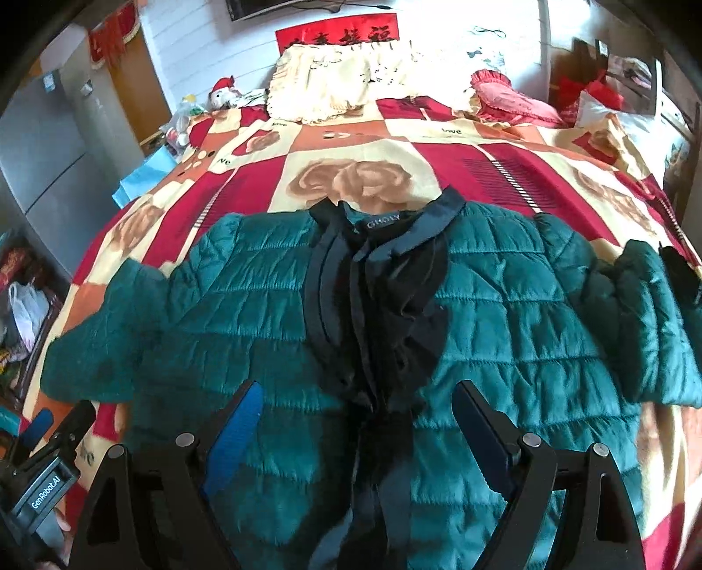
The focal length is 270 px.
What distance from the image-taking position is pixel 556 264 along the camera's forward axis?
7.79 inches

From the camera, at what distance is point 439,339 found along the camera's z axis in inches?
7.32

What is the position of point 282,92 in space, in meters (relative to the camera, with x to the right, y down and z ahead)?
(-0.243, -0.746, 0.672)

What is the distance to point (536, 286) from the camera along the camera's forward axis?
0.193 meters

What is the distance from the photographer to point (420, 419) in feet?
0.509

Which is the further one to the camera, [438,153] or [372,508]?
[438,153]

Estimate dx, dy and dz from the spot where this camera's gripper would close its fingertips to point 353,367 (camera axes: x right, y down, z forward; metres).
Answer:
(-0.001, 0.001, 0.049)

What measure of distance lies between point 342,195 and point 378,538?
38.5cm

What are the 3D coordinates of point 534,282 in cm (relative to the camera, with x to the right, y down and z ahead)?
(15.6, -2.5, 19.6)

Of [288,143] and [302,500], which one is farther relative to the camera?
[288,143]

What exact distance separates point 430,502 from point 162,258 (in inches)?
18.61

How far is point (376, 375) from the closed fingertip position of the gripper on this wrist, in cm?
4.5

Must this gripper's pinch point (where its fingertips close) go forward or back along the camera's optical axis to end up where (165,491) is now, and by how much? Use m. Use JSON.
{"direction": "back", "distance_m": 0.084}

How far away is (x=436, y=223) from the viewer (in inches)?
9.63

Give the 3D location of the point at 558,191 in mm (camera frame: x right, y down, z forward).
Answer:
(318, -187, 299)

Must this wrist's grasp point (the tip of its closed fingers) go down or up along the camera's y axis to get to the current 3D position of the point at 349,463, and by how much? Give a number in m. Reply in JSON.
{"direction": "down", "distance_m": 0.053}

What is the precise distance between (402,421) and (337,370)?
56 mm

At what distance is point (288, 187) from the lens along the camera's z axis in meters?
0.404

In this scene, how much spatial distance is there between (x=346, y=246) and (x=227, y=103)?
40.60 inches

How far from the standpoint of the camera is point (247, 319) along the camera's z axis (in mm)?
216

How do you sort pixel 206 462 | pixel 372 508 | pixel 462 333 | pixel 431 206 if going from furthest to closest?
pixel 431 206, pixel 462 333, pixel 372 508, pixel 206 462

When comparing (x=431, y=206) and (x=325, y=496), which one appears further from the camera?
(x=431, y=206)

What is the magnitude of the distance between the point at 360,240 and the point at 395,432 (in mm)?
169

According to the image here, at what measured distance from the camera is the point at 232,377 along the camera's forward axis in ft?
0.611

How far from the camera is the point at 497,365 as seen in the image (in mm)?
172

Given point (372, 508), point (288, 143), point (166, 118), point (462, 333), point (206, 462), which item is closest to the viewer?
point (206, 462)

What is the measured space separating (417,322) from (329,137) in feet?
1.973
